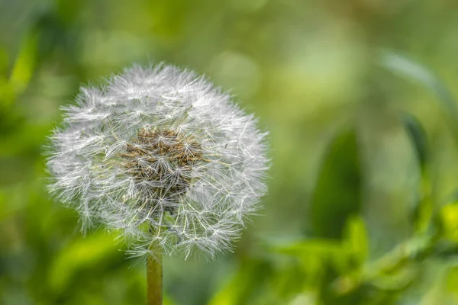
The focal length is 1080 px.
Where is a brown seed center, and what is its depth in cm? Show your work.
Pixel: (162, 162)
Opposite edges: (120, 154), (194, 168)
Size in the image = √((194 − 120)² + (168 − 154)²) = 75 px
Real size ≈ 1.5 cm
Depth = focal length × real size ÷ size in the image = 1080 × 1.5 ÷ 75 = 21.6 cm
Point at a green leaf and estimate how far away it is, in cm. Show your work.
Pixel: (337, 187)
Opposite edges: (327, 236), (349, 130)
Size in the image = √((349 − 327)² + (236 − 130)²) = 108 px
Real size ≈ 2.8 cm
Depth = focal length × real size ÷ size in the image = 1080 × 2.8 ÷ 108 = 28.0 cm
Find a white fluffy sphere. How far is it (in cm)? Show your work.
Pixel: (160, 161)
Opposite edges: (55, 130), (264, 190)
Size in the image = √((264 − 55)² + (190 − 130)²) = 217 px
Real size ≈ 4.5 cm
Depth = focal length × real size ÷ size in the image = 1080 × 4.5 ÷ 217 = 22.4 cm
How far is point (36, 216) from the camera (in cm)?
29.3
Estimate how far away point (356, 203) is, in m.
0.28
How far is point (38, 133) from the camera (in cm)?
30.0
